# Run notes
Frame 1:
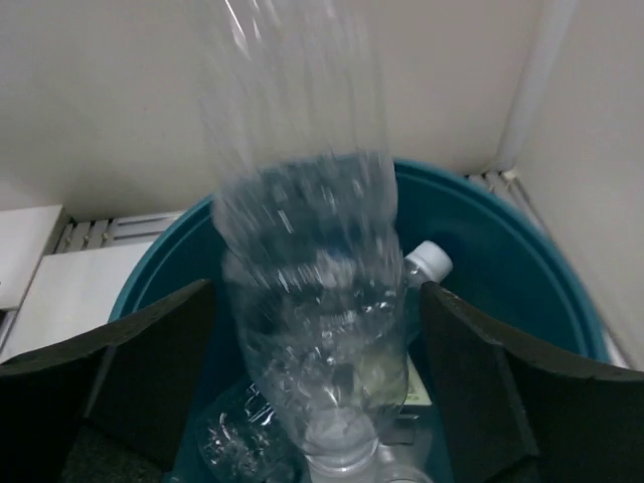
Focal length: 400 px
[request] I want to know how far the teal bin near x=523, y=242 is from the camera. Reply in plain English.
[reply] About 0.228 m.
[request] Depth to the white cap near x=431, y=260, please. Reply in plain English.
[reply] Its depth is about 0.278 m.
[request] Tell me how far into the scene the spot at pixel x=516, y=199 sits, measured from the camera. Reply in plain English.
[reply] 0.626 m, roughly.
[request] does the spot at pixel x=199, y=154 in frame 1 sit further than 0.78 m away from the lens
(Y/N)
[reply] N
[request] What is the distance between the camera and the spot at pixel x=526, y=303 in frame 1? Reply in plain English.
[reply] It's roughly 0.233 m from the lens.
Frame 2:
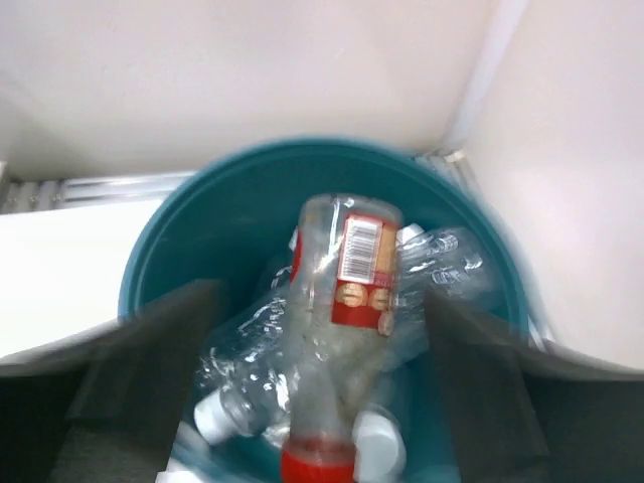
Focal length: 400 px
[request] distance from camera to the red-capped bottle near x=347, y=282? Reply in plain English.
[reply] I'd estimate 0.193 m.
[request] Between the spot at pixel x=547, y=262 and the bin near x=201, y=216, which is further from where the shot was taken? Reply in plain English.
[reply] The spot at pixel x=547, y=262 lies farther out.
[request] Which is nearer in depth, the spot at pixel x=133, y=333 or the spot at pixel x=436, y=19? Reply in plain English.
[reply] The spot at pixel x=133, y=333, it seems.
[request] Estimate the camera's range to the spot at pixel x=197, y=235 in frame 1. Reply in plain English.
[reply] 0.250 m or so.
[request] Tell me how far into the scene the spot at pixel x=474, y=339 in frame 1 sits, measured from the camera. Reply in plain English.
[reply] It's roughly 0.093 m from the lens.
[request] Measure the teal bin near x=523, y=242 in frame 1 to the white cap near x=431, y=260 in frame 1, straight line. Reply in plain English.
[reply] About 0.066 m, straight-line.
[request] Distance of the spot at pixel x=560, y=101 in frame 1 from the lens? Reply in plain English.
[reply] Roughly 0.523 m from the viewpoint.
